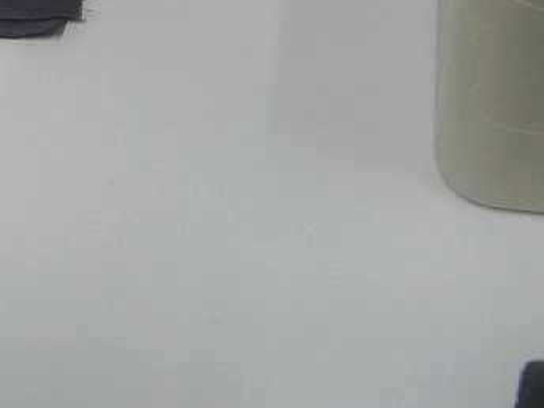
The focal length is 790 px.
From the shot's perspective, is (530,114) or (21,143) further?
(21,143)

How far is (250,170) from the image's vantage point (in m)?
0.427

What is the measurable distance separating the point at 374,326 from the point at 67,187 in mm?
175

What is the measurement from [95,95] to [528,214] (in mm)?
245

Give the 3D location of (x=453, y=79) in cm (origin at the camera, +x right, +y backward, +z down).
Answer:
(8.1, -36.9, -5.6)

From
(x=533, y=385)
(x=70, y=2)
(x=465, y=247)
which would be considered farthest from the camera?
(x=70, y=2)

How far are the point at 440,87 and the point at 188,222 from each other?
145 mm

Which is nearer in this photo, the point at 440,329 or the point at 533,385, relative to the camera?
the point at 533,385

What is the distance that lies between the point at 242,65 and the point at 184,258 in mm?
138

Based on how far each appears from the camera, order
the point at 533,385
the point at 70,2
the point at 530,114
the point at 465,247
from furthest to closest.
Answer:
1. the point at 70,2
2. the point at 465,247
3. the point at 530,114
4. the point at 533,385

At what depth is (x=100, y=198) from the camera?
41.3 centimetres

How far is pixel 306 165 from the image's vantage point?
1.413 ft

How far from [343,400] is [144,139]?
0.593 ft

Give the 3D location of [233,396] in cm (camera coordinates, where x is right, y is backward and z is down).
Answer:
(-1.7, -35.3, 8.6)

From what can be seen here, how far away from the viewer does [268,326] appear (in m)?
0.373

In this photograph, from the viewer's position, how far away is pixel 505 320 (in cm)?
38.0

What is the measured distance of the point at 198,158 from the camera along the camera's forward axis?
1.412 ft

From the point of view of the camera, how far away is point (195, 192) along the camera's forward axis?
41.8 centimetres

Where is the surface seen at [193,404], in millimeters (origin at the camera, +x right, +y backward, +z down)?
(-35, -350, 89)

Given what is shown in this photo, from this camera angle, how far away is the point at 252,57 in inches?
18.77

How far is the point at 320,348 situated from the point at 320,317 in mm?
16

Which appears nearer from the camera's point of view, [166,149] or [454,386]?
[454,386]

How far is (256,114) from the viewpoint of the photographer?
1.478 ft
